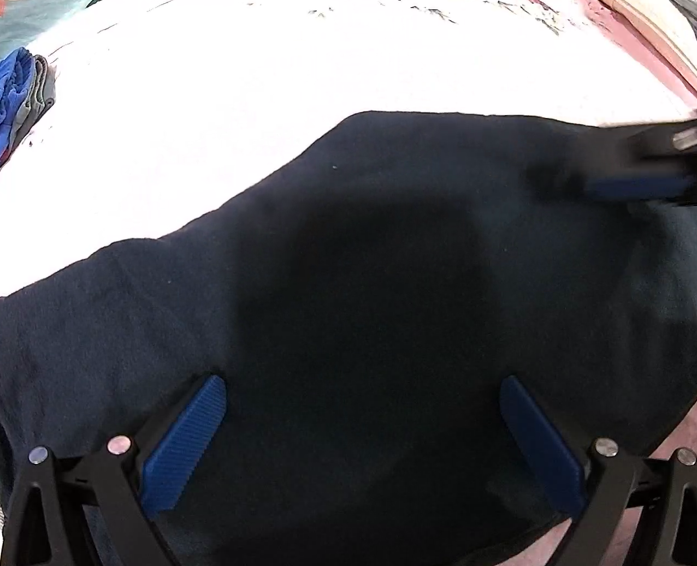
- Find the distance between the spot at (x=379, y=379) and the spot at (x=137, y=257). Use mm. Roughly is fine. Leave out the unit.
= 96
- So how far away from us is the spot at (x=128, y=398) in this picture (mm)? Roughly is fine. Leave out the unit.
= 91
- Tell me how far into the scene the spot at (x=129, y=58) sits, measured from the camera. Use mm. Roughly is fine. Leave out the unit.
= 205
- Which is at less depth: the spot at (x=415, y=286) or the spot at (x=580, y=484)?
= spot at (x=580, y=484)
- What's the distance from my viewpoint to the spot at (x=165, y=189) (mm)? Roughly is fine. Leave out the unit.
= 148
- For this image, determine the depth of the spot at (x=379, y=379). Use mm. Roughly is fine. Leave out the unit.
= 101
